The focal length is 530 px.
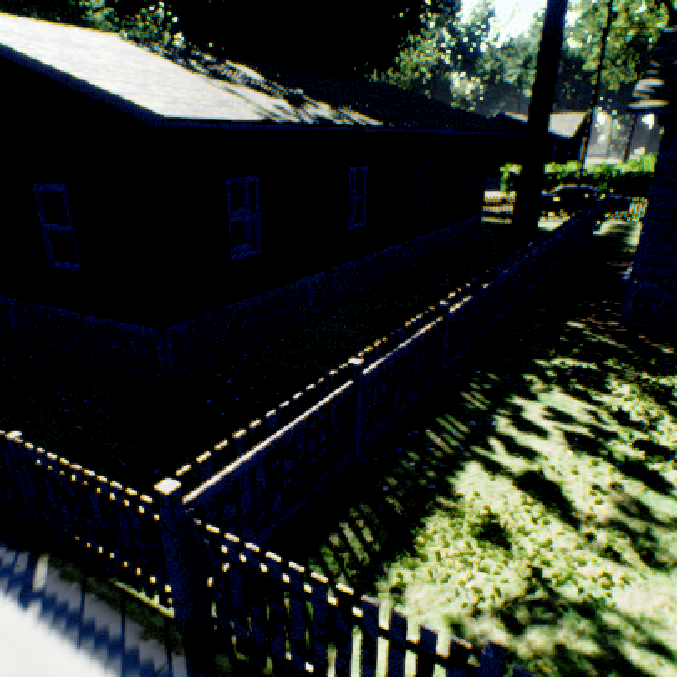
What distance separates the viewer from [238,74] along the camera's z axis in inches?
549

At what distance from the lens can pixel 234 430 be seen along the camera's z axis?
26.9 feet

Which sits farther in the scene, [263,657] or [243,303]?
[243,303]

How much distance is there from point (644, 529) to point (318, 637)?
433 centimetres

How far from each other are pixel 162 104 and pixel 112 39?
682cm

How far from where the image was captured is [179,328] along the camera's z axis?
387 inches

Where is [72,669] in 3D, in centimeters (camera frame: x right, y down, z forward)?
(-221, 275, 400)

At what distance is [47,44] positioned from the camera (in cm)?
980

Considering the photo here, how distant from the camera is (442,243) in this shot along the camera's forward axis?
2224cm

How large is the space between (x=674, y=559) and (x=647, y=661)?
5.12 feet

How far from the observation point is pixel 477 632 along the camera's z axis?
15.4ft

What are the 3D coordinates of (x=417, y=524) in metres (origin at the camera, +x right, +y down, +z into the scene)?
(0.89, 2.17, 6.13)

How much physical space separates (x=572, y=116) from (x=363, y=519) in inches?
2551

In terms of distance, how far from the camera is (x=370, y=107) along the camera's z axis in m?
15.8

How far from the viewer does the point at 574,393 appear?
958 centimetres

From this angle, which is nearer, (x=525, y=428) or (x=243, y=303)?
(x=525, y=428)

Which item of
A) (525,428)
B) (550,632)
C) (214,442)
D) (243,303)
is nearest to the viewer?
(550,632)

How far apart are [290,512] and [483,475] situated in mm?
2824

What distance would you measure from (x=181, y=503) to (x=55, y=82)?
840cm

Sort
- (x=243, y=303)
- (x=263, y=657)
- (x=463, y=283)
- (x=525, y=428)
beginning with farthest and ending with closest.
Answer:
(x=463, y=283) > (x=243, y=303) > (x=525, y=428) > (x=263, y=657)

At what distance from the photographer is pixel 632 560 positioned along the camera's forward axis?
5675 mm

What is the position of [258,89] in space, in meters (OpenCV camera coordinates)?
(-1.88, -5.52, 12.51)

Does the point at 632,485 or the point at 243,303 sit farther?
the point at 243,303
